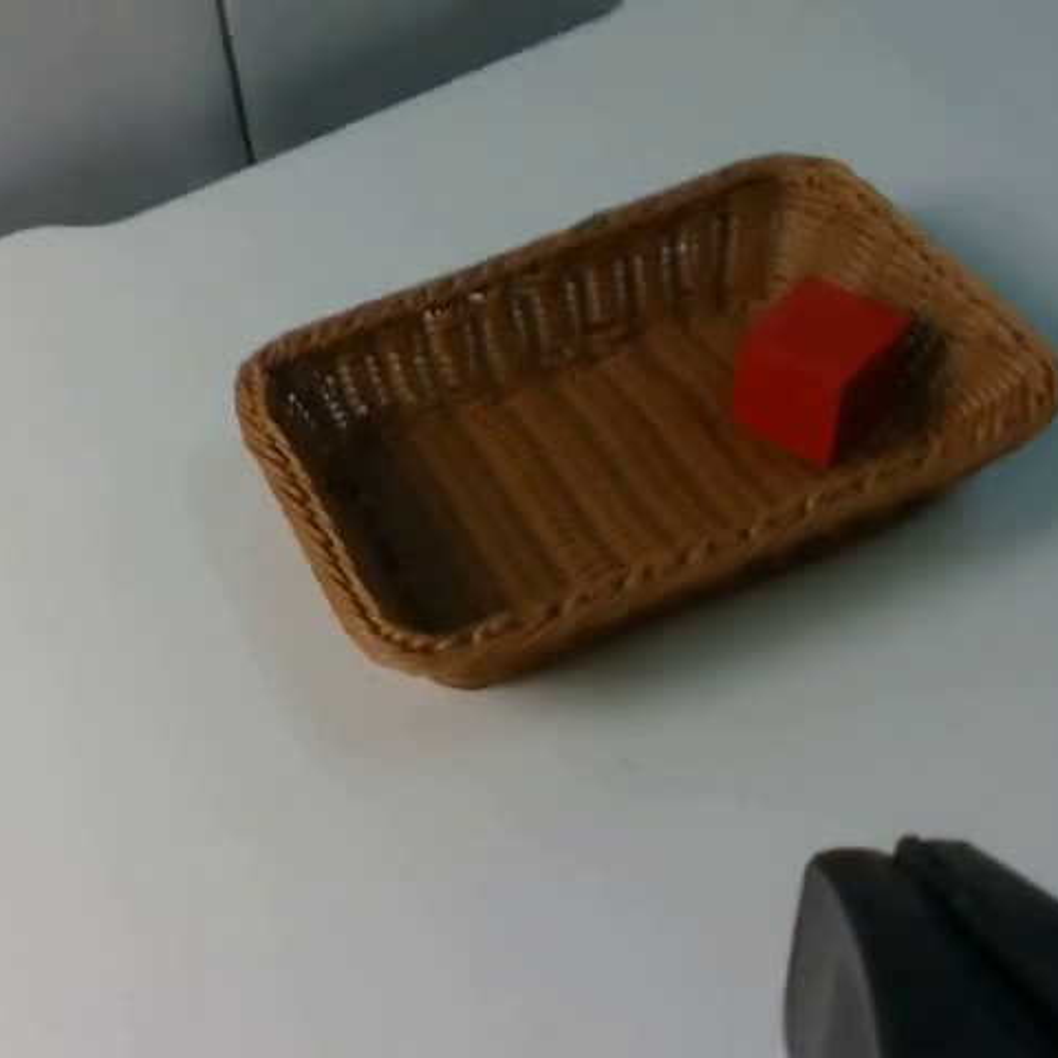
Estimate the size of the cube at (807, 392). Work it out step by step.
Physical size ≈ 7.1 cm
Edges: (781, 446), (857, 294)
Size in pixels = √((857 - 781)² + (446 - 294)²) = 170 px
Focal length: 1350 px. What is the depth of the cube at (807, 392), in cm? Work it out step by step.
Depth = focal length × physical size / size in pixels = 1350 × 7.1 / 170 = 56.4 cm
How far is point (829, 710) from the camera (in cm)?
51.0
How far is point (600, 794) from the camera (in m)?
0.50
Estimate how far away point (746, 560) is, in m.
0.51
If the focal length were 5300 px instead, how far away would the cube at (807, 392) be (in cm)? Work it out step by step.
Depth = focal length × physical size / size in pixels = 5300 × 7.1 / 170 = 221.4 cm
